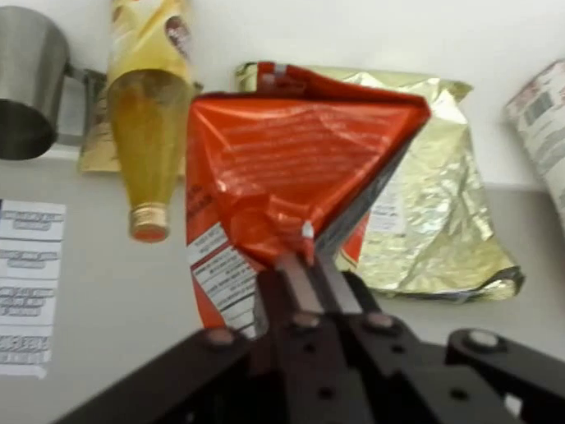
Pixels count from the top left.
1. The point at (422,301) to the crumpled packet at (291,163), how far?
0.546 meters
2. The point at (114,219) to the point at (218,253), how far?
0.475 meters
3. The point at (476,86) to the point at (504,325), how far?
0.286 meters
